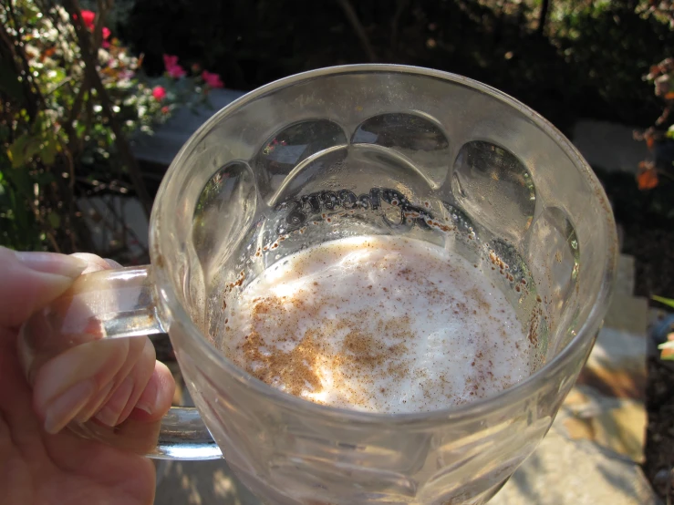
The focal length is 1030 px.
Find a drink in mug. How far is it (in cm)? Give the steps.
Pixel: (378, 328)
Edge pixels: (222, 314), (529, 339)
Size in pixels = sqrt((529 - 222)^2 + (339 - 314)^2) = 308 px
Actual size ≈ 7.0 cm
Distance from the camera = focal length * actual size / size in pixels = 1030 * 7.0 / 308 = 23.4 cm
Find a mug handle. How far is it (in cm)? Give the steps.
Pixel: (114, 320)
Edge pixels: (68, 289), (183, 458)
Size in pixels = sqrt((183 - 68)^2 + (458 - 289)^2) = 204 px
Actual size ≈ 4.1 cm
Distance from the camera = focal length * actual size / size in pixels = 1030 * 4.1 / 204 = 20.7 cm
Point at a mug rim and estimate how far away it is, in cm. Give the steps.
Pixel: (299, 403)
Edge pixels: (150, 246), (613, 275)
Size in pixels = sqrt((613 - 150)^2 + (275 - 246)^2) = 464 px
Actual size ≈ 8.6 cm
Distance from the camera = focal length * actual size / size in pixels = 1030 * 8.6 / 464 = 19.1 cm
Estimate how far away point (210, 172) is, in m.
0.226
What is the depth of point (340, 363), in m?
0.226
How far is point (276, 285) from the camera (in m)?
0.250
